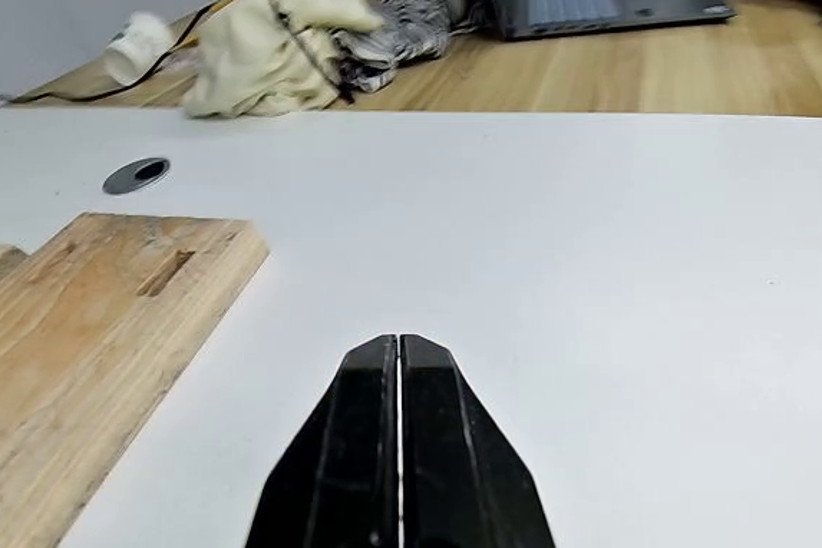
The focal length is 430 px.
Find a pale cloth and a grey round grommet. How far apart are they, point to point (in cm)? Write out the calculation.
Pale cloth: pixel (256, 71), depth ≈ 40.6 cm
Grey round grommet: pixel (147, 171), depth ≈ 40.2 cm
Offset in the image plane ≈ 13.7 cm
Depth offset = 40.6 − 40.2 = 0.4 cm
Straight-line distance = √(offset in the image plane² + depth offset²) = √(13.7² + 0.4²) = 13.7 cm
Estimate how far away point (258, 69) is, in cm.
40.6
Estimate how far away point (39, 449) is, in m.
0.177
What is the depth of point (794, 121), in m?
0.303
